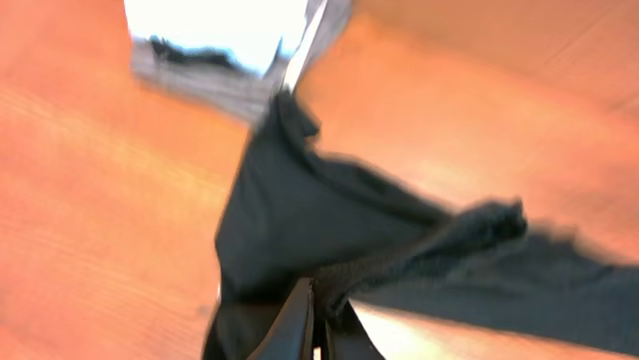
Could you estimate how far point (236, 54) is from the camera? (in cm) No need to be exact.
44 cm
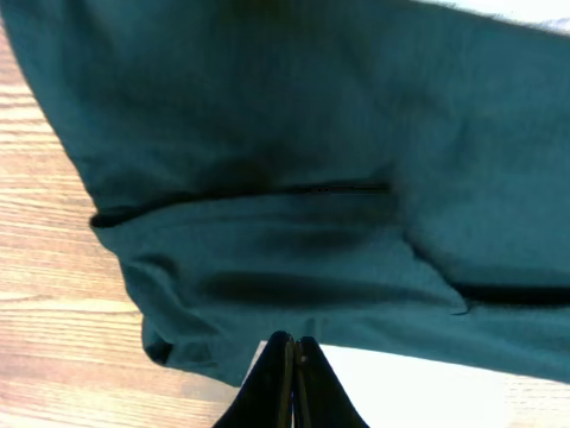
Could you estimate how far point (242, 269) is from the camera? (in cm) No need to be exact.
25 cm
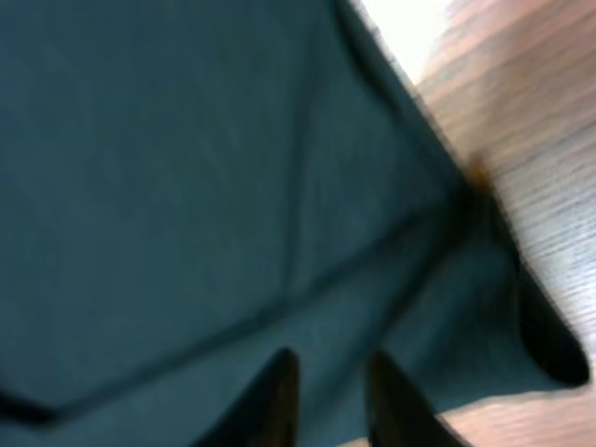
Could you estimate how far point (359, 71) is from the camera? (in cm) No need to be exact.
15 cm
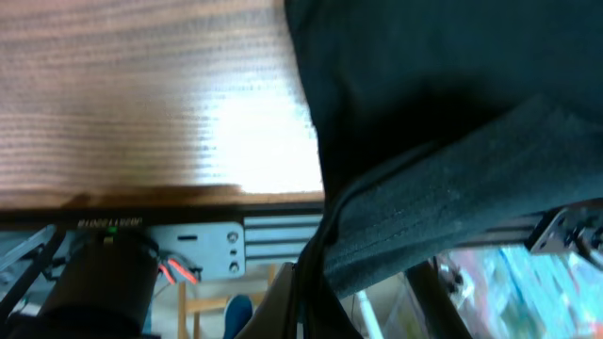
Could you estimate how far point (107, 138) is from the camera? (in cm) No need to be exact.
22 cm
